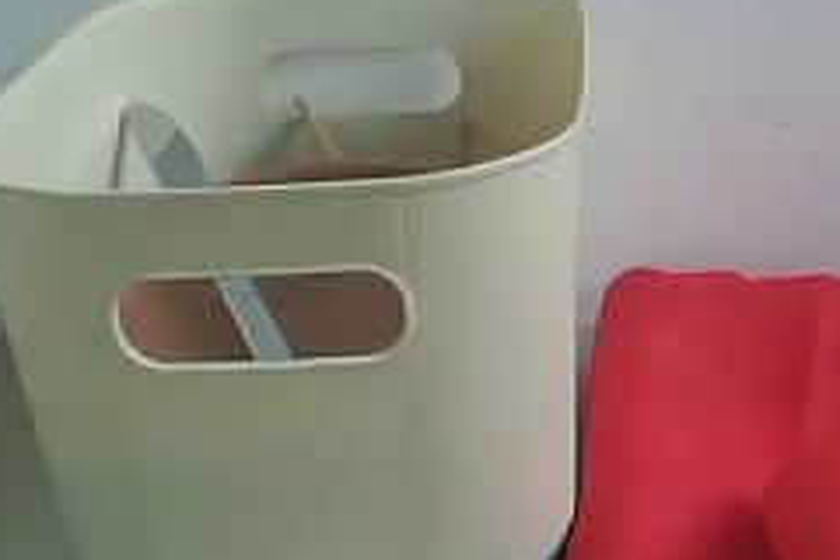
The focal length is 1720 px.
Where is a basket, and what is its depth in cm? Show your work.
Pixel: (390, 481)
Endpoints: (4, 314), (571, 291)
Apparent size = sqrt((571 - 4)**2 + (314 - 291)**2) = 567 px
Real size ~ 15.6 cm
Depth = focal length * real size / apparent size = 1720 * 15.6 / 567 = 47.3 cm
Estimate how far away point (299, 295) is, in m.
0.487
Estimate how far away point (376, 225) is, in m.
0.444
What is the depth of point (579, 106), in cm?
48.5
